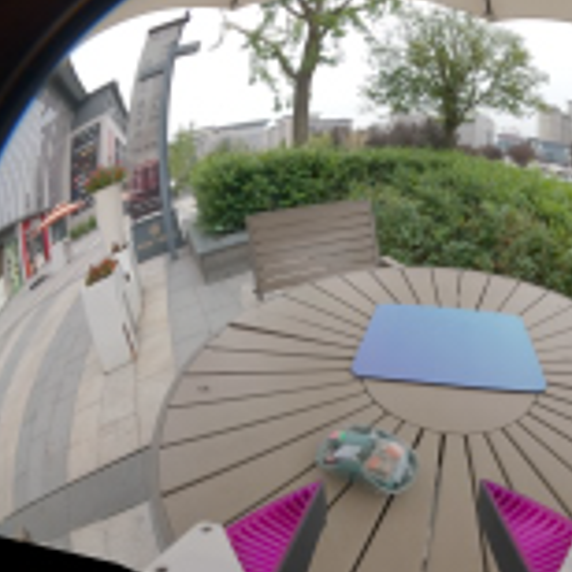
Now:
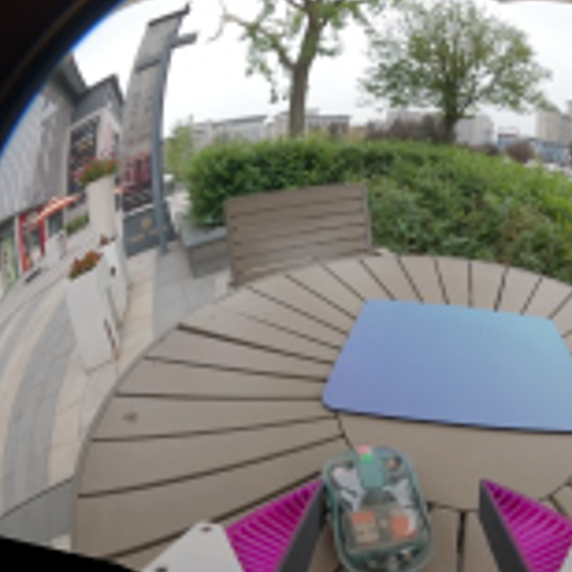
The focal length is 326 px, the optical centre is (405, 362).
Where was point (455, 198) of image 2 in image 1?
[454, 205]
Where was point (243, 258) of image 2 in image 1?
[264, 267]
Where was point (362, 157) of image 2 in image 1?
[365, 165]
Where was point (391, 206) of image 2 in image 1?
[395, 213]
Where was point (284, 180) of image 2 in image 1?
[290, 187]
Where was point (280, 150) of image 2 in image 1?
[287, 160]
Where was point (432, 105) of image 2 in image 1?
[433, 110]
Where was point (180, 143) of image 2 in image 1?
[183, 149]
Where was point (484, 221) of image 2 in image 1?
[482, 227]
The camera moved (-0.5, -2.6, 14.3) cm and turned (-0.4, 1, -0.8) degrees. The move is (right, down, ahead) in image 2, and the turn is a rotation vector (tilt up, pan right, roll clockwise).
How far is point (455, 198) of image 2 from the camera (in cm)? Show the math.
Match in image 1: (454, 205)
Lens distortion: too large to triangulate
Depth by eye ≈ 221.6 cm
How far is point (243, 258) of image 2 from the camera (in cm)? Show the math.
Match in image 1: (264, 267)
Lens distortion: too large to triangulate
Depth by eye ≈ 85.6 cm
